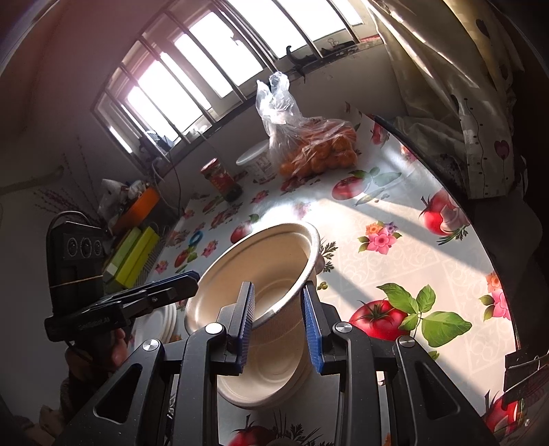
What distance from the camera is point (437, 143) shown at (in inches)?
15.48

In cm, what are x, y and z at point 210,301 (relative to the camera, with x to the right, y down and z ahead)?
(-6.1, 6.5, 18.9)

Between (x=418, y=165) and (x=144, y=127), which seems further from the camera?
(x=144, y=127)

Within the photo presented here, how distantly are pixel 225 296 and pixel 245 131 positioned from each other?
0.620 metres

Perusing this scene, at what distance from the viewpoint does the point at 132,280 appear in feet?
2.107

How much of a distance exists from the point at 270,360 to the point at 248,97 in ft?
2.334

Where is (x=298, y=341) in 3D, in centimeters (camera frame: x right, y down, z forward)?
(2.6, 11.7, 20.7)

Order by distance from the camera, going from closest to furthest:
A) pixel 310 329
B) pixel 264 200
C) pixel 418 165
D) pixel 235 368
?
1. pixel 235 368
2. pixel 310 329
3. pixel 418 165
4. pixel 264 200

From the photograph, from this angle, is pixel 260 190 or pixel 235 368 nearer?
pixel 235 368

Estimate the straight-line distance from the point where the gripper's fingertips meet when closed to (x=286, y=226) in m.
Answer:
0.075

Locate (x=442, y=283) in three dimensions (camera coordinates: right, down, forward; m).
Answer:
(0.172, 0.051, 0.161)

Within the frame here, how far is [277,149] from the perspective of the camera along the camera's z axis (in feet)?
1.543

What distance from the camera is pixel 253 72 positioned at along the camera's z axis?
594mm

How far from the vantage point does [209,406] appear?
0.044 m

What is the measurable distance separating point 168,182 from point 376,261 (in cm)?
86.8

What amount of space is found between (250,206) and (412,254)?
0.413m

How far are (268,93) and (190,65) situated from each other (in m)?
0.505

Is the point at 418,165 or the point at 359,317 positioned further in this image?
the point at 418,165

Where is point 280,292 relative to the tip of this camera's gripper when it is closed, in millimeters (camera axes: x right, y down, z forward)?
(4, 18, 60)

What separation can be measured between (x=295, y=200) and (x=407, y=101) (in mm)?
491

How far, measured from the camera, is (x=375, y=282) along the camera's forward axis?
216 millimetres

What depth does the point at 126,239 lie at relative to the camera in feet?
2.311

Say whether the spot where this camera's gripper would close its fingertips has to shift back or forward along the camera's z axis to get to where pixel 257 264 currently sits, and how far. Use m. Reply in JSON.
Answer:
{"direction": "forward", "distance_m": 0.082}

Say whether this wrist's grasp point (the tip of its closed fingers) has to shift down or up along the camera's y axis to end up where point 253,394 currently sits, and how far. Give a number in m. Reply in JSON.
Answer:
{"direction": "down", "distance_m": 0.124}

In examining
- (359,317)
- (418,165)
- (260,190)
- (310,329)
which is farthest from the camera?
(260,190)

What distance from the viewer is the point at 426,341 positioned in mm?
137

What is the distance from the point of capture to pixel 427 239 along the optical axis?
0.668 ft
